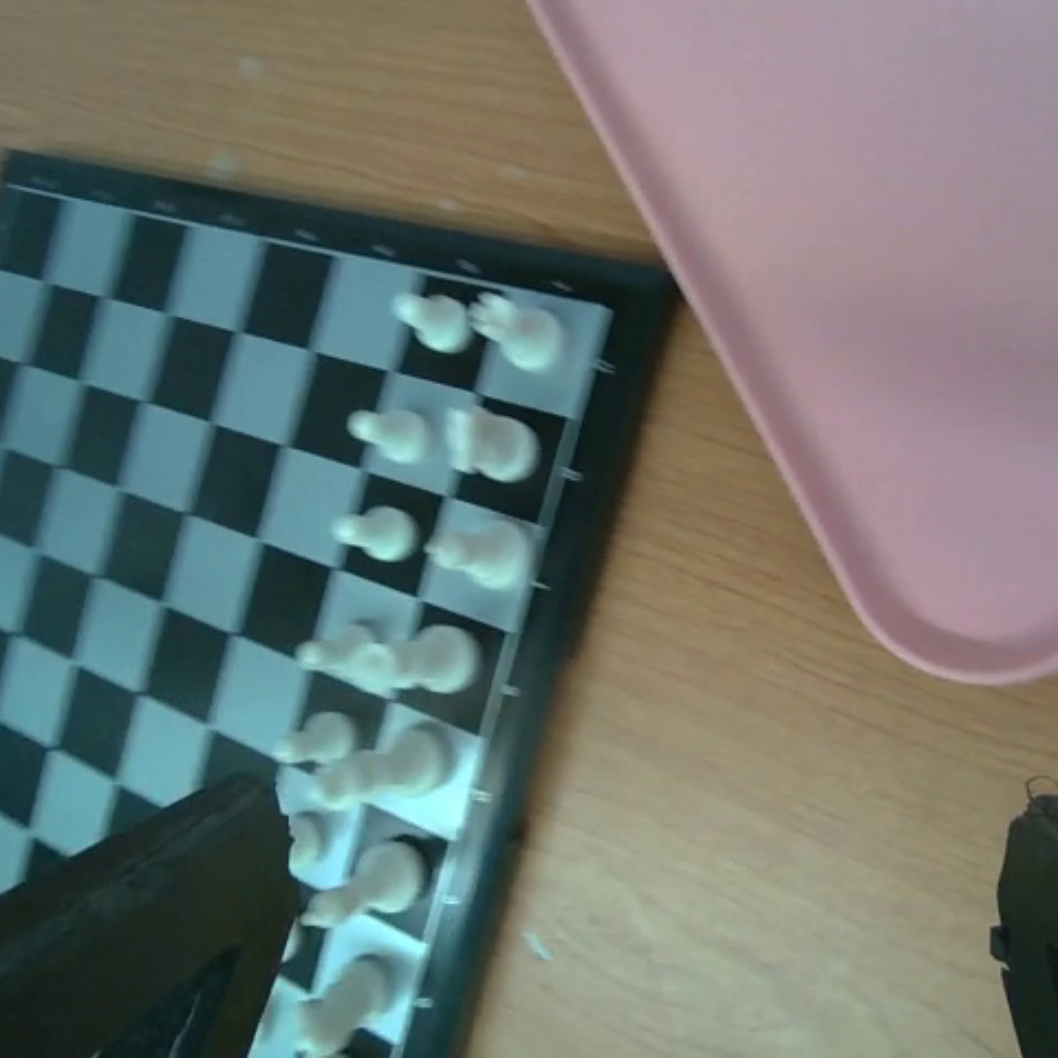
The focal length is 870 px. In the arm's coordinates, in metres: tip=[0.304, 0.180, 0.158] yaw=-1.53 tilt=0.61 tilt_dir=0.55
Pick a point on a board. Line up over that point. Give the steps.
Board: pixel (168, 351)
Going straight down, the gripper lands at: (830, 695)
Offset right in the image: about -0.220 m
Offset up in the image: about 0.108 m
Image right, in the arm's axes = (cos(yaw), sin(yaw)) = (cos(-1.53), sin(-1.53)) = (0.041, -0.999)
Image up, in the arm's axes = (-sin(yaw), cos(yaw)) = (0.999, 0.041)
Move = offset right * image right + offset up * image up = -0.220 * (0.041, -0.999) + 0.108 * (0.999, 0.041) = (0.099, 0.224) m
Target = tip + move = (0.304, 0.180) + (0.099, 0.224) = (0.403, 0.404) m
Distance to move = sqrt(0.099^2 + 0.224^2) = 0.245 m
Lined up before moving (within 0.02 m)? 0.245 >= 0.02, so no
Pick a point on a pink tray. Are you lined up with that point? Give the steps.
Pink tray: pixel (1006, 254)
Going straight down, the gripper lands at: (830, 695)
Offset right in the image: about 0.047 m
Offset up in the image: about 0.115 m
Image right, in the arm's axes = (cos(yaw), sin(yaw)) = (cos(-1.53), sin(-1.53)) = (0.041, -0.999)
Image up, in the arm's axes = (-sin(yaw), cos(yaw)) = (0.999, 0.041)
Move = offset right * image right + offset up * image up = 0.047 * (0.041, -0.999) + 0.115 * (0.999, 0.041) = (0.117, -0.042) m
Target = tip + move = (0.304, 0.180) + (0.117, -0.042) = (0.421, 0.138) m
Distance to move = sqrt(0.117^2 + (-0.042)^2) = 0.124 m
Lined up (within 0.02 m)? 0.124 >= 0.02, so no
